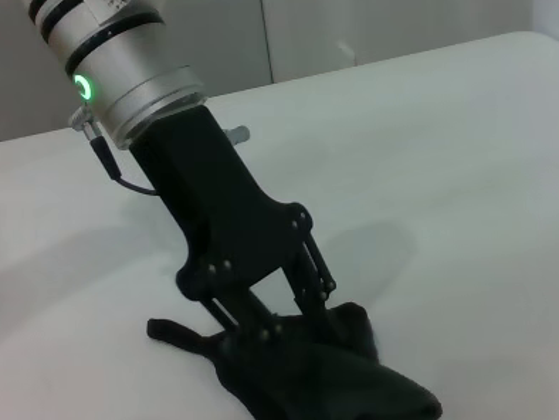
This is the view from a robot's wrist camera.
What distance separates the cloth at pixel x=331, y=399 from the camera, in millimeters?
approximately 415 millimeters
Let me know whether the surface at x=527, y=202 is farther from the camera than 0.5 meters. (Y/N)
Y
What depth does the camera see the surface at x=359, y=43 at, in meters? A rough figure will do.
approximately 1.55 meters
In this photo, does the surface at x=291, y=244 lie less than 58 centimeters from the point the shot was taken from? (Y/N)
Y
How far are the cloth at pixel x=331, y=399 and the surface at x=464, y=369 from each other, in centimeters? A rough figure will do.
approximately 9 centimeters
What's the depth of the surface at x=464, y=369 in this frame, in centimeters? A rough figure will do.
approximately 46 centimeters
